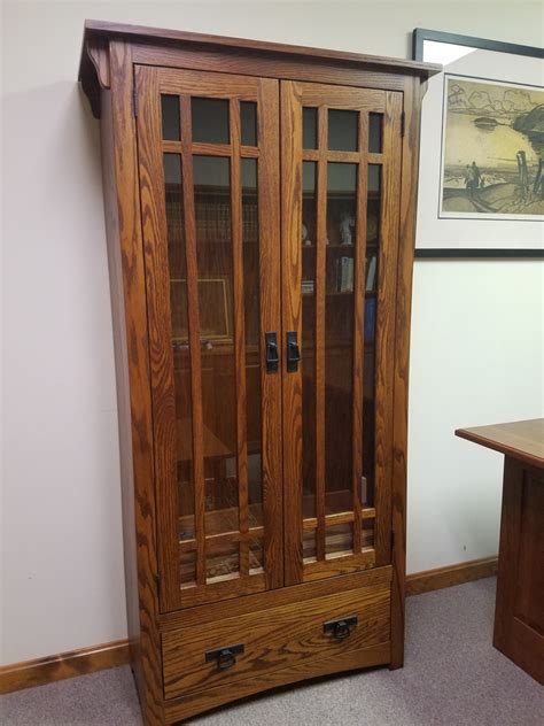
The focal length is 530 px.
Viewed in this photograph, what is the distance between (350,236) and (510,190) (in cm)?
97

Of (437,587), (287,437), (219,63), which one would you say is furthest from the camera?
(437,587)

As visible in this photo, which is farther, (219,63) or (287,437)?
(287,437)

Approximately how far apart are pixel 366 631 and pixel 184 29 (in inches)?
80.2

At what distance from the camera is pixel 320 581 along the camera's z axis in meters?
1.69

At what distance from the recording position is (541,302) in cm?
231

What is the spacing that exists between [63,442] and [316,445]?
0.83 meters

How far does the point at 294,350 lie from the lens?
155 cm

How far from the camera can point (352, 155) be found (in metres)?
1.52

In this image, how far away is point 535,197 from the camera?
2186 millimetres

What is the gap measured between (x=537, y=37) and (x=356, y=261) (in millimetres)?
1342

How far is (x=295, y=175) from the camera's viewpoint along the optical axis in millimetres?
1470

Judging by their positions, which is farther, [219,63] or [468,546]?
[468,546]

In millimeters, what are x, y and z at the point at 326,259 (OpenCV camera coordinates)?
(162, -308, 1576)

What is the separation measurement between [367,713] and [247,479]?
2.77ft

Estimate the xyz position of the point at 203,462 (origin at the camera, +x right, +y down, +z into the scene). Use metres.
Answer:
(-0.20, 0.29, 1.54)

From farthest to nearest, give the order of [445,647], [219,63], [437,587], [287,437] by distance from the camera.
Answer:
[437,587] > [445,647] > [287,437] > [219,63]

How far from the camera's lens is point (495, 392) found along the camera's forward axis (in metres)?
2.31

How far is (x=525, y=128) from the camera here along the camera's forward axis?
6.94 feet

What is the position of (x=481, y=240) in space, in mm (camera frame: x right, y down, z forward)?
(843, -492, 2139)

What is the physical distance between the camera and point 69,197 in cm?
164

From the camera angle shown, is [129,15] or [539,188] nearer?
[129,15]

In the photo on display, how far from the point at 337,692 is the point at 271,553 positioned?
562 millimetres
